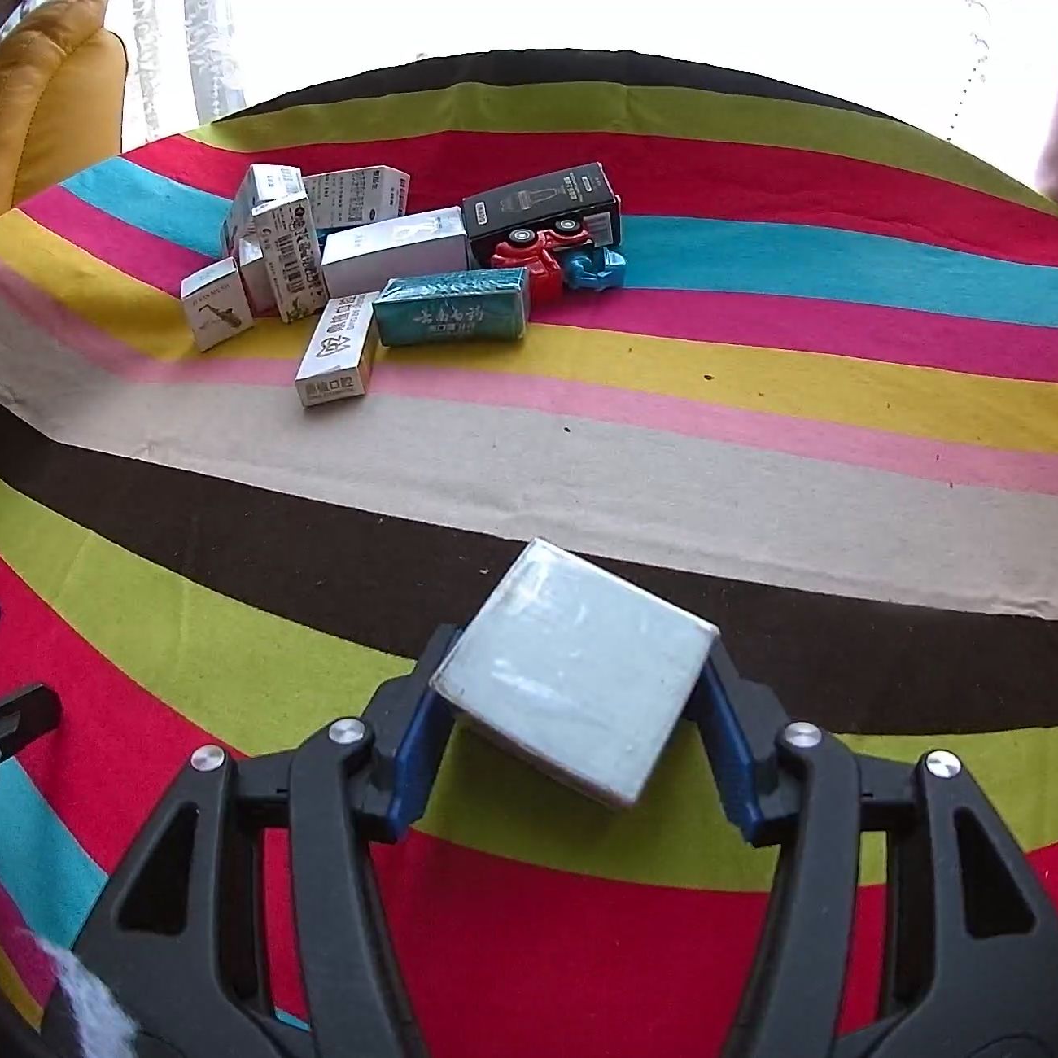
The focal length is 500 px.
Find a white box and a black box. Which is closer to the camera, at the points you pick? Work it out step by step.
White box: pixel (571, 666), depth ≈ 8.7 cm
Black box: pixel (576, 192), depth ≈ 22.4 cm
Compare the depths: 8.7 < 22.4
Closer: white box
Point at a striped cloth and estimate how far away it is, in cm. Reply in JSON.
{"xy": [884, 417], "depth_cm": 17.9}
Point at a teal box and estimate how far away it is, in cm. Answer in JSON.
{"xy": [486, 303], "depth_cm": 20.5}
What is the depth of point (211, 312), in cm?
22.3
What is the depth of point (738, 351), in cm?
20.8
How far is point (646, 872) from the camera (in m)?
0.09
